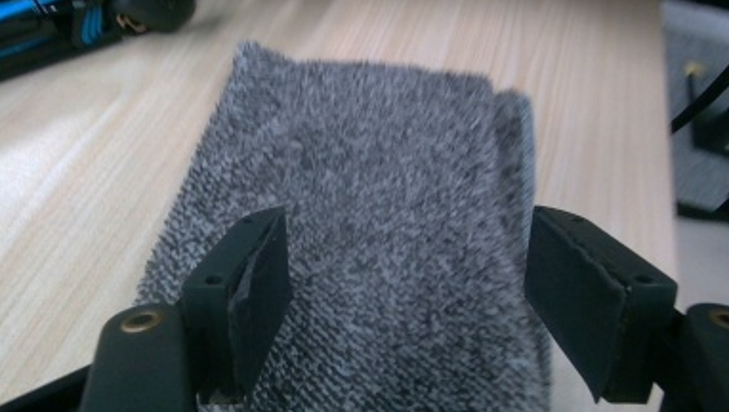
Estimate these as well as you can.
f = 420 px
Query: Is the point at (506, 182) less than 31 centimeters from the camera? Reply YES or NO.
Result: YES.
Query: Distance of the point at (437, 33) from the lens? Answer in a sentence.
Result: The point at (437, 33) lies at roughly 20.9 centimeters from the camera.
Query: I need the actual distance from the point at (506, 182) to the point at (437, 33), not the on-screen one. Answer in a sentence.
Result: The direct distance between the point at (506, 182) and the point at (437, 33) works out to 9.7 centimeters.
